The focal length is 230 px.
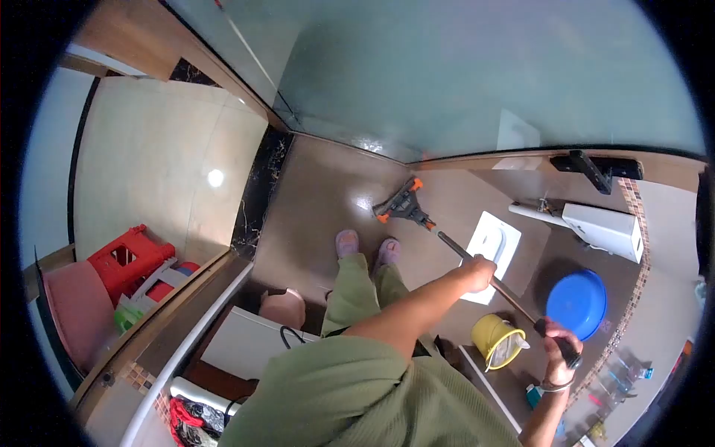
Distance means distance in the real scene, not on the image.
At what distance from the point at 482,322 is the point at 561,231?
100.9 centimetres

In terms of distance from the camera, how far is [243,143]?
3.276 feet

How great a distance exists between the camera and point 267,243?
1.13 meters

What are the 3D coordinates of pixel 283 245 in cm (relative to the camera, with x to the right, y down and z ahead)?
(-44.0, 10.7, 114.6)

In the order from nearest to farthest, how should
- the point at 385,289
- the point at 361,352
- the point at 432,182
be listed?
the point at 361,352 < the point at 385,289 < the point at 432,182

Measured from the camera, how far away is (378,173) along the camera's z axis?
1136mm

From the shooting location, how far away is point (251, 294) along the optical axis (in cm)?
109.8

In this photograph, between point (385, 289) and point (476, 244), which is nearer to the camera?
point (385, 289)

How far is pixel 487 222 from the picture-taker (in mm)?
1348

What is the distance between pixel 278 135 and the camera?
1.01 metres

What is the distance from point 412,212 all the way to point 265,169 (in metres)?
0.74

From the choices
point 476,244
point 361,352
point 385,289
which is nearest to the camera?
point 361,352

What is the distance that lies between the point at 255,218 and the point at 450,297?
1.05m

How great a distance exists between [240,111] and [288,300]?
1066 mm

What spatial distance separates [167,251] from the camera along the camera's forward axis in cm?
103.0

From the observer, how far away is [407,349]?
9.84 inches

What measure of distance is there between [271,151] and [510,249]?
165.8cm

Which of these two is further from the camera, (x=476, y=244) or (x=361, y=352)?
(x=476, y=244)

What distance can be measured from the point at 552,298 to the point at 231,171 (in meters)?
2.03

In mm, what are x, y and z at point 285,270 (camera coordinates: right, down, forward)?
(-442, 244, 1166)

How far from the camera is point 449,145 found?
1.15 meters

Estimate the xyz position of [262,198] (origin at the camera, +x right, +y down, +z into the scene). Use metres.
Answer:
(-0.536, -0.137, 1.082)
